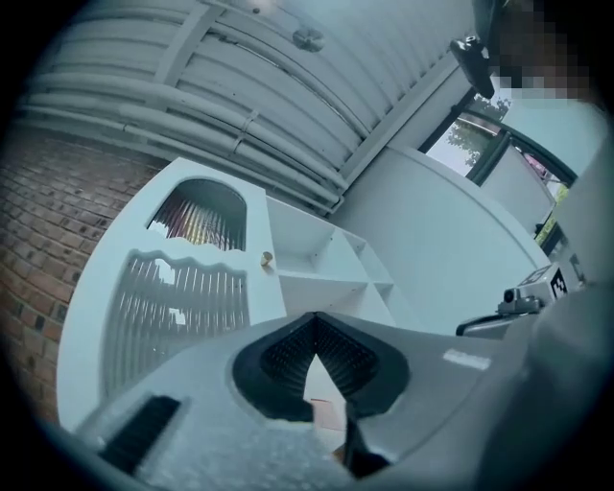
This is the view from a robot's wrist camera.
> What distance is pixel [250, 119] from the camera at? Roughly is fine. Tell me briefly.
The photo places pixel [250, 119] at a depth of 28 inches.
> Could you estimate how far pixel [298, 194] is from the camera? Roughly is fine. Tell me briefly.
The range from the camera to pixel [298, 194] is 48 inches.
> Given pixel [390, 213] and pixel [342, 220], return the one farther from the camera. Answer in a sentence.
Of pixel [390, 213] and pixel [342, 220], the one with the larger depth is pixel [342, 220].
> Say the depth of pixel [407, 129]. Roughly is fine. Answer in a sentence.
From the viewpoint of this photo, pixel [407, 129] is 42 inches away.
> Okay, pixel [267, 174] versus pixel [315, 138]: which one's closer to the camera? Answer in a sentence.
When pixel [267, 174] and pixel [315, 138] are compared by distance to the camera, the closer is pixel [267, 174].
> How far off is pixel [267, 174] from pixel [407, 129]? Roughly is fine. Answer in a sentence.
Measured in 3D, the distance from pixel [407, 129] to pixel [267, 174] is 58 inches.
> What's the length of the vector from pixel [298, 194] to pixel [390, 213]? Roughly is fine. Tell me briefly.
Pixel [298, 194] and pixel [390, 213] sit about 32 inches from each other.
